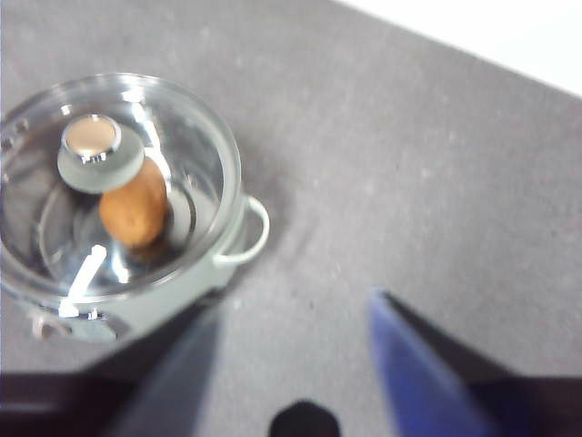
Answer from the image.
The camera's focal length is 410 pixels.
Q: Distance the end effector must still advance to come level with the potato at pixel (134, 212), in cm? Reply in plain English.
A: Still 26.2 centimeters.
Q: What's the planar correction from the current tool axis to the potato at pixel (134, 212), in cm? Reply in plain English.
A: The gripper should go 16.0 centimeters left and 6.9 centimeters down.
